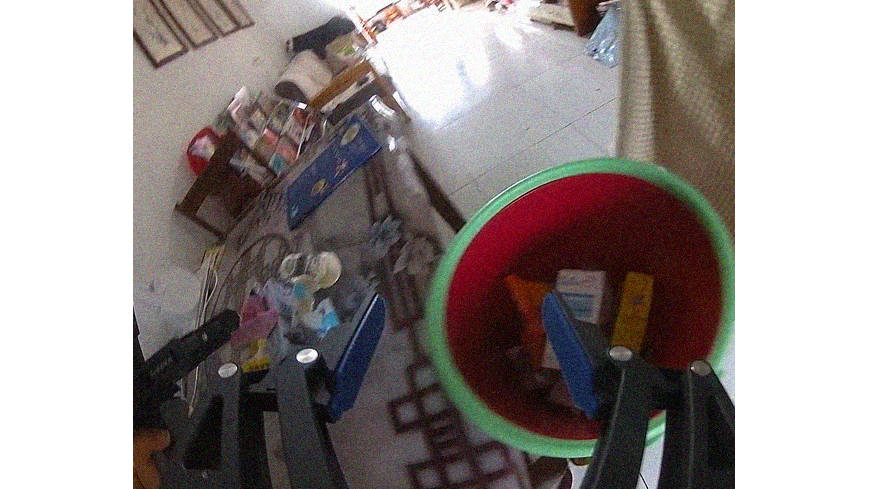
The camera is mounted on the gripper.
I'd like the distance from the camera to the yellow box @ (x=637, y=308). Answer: approximately 9.2in
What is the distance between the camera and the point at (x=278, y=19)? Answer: approximately 91.8in
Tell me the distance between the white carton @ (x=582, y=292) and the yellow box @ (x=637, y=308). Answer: approximately 2.5in
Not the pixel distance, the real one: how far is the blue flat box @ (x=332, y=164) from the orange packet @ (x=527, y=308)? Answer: approximately 19.0in
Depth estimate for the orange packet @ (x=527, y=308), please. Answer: approximately 11.2in
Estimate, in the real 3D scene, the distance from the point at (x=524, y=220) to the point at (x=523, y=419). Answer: approximately 7.3in
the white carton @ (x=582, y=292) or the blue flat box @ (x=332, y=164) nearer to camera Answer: the white carton
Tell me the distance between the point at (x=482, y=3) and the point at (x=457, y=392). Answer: approximately 179.5in
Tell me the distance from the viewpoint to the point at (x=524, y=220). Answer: approximately 11.0in
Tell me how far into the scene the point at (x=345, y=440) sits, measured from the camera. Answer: approximately 10.7in
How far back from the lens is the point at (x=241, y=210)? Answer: approximately 42.8in
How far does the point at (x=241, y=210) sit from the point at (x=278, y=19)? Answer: approximately 114.7in
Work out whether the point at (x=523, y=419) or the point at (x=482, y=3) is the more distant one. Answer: the point at (x=482, y=3)
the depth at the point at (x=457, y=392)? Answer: approximately 7.2in
